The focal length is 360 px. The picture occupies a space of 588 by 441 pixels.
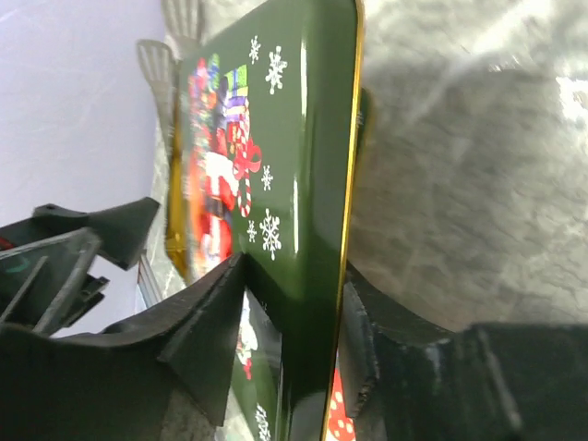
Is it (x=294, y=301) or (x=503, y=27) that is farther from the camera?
(x=503, y=27)

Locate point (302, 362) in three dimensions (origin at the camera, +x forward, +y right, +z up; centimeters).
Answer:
(11.1, 0.3, -4.3)

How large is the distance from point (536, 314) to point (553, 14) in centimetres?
10.6

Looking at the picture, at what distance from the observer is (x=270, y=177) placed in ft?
0.386

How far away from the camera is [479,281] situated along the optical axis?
0.148 metres

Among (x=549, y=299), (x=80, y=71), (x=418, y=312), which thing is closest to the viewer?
(x=549, y=299)

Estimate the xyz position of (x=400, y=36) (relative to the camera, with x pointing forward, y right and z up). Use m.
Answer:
(0.173, 0.051, 0.089)

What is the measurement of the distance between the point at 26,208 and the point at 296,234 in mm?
567

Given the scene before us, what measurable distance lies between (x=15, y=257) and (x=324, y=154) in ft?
0.778

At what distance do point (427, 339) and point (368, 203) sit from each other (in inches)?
5.37

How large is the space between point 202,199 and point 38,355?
0.550ft

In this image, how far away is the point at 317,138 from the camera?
96 millimetres

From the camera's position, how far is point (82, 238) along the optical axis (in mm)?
232

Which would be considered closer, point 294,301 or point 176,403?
point 176,403

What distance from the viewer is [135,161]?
56.3 cm

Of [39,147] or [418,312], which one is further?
[39,147]

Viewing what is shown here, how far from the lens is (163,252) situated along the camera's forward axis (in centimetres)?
55.1

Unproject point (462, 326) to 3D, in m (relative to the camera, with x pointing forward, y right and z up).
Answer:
(0.156, 0.073, -0.046)

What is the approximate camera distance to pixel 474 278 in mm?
150

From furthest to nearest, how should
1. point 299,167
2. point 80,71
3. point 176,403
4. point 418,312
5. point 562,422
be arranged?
point 80,71 → point 418,312 → point 299,167 → point 176,403 → point 562,422

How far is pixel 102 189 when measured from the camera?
0.561 m

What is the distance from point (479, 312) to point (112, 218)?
301 mm

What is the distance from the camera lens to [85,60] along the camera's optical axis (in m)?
0.469
